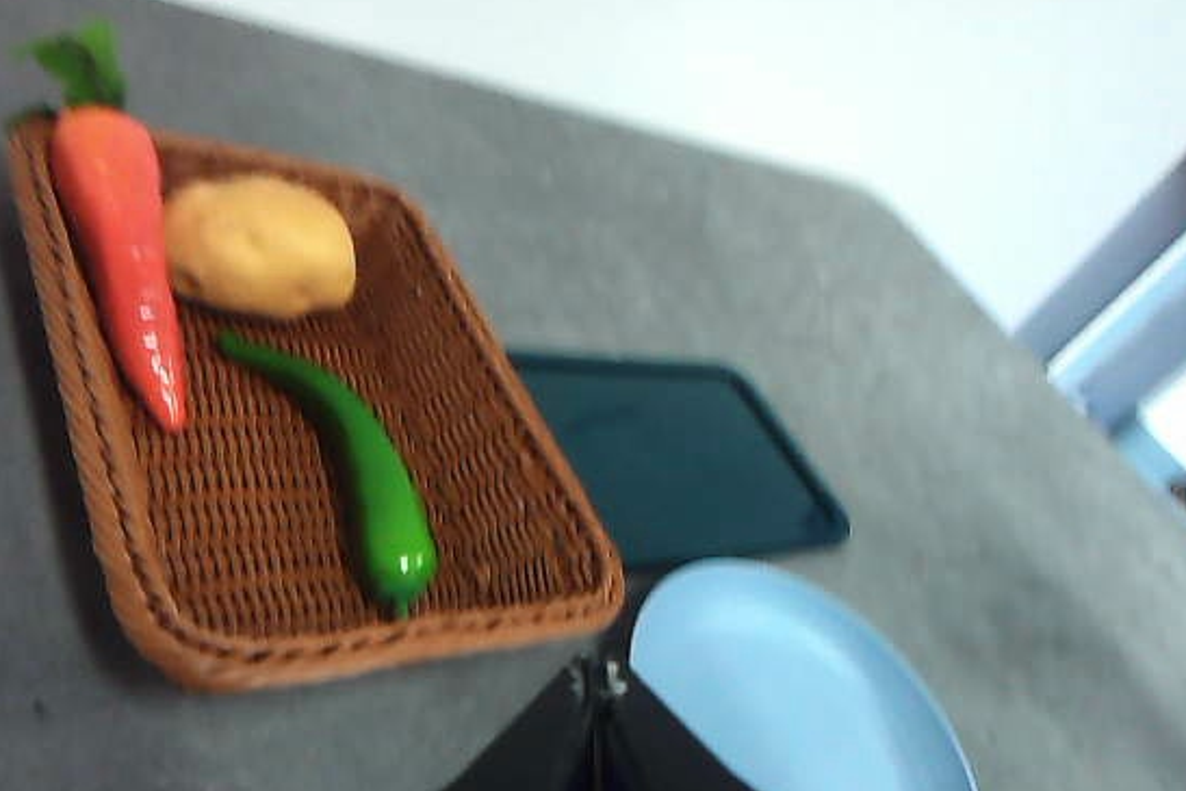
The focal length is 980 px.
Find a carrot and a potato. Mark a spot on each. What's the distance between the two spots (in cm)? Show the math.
Carrot: pixel (107, 172), depth: about 40.2 cm
Potato: pixel (261, 243), depth: about 43.7 cm
Difference across the image: about 5.4 cm
Depth difference = 43.7 - 40.2 = 3.5 cm
Total distance = sqrt(difference across the image^2 + depth difference^2) = sqrt(5.4^2 + 3.5^2) = 6.4 cm
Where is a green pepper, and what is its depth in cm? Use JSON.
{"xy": [395, 542], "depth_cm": 38.7}
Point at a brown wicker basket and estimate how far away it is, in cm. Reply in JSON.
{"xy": [217, 519], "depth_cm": 39.1}
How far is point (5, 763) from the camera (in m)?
0.308
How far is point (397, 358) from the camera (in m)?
0.499
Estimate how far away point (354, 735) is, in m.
0.374
